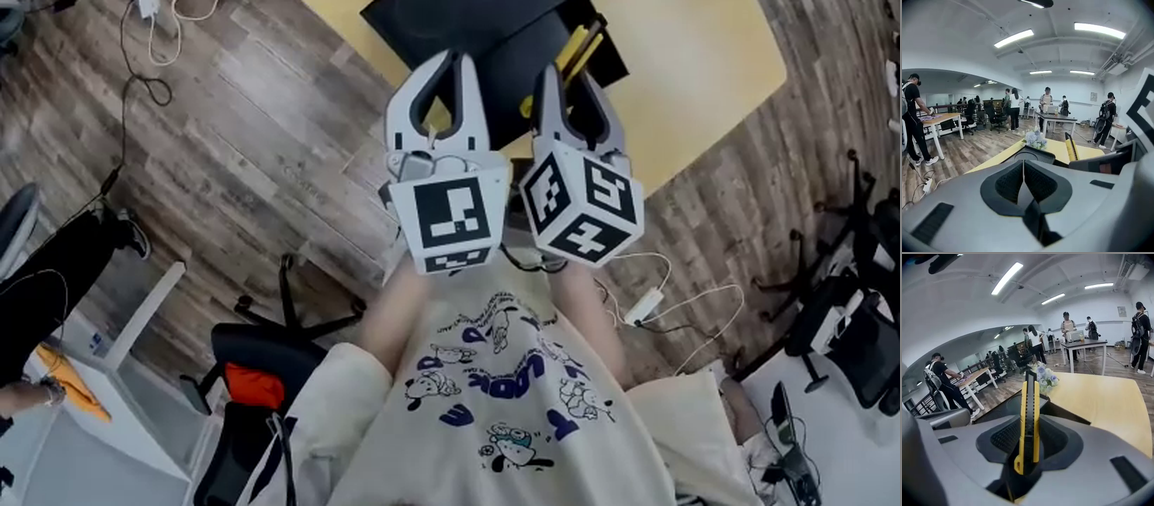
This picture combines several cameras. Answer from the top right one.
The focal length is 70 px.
additional distance the spot at pixel (1051, 80) beyond the box at (1033, 155) (m): 4.08
the box at (1033, 155) distance from the spot at pixel (1051, 80) (m): 5.34
3D distance between the spot at pixel (1017, 115) and the spot at pixel (987, 73) (m): 2.23
the spot at pixel (1080, 104) depth (m): 4.08
the spot at pixel (1056, 100) distance from viewpoint (m): 4.58
the spot at pixel (987, 73) distance from viewpoint (m): 2.42
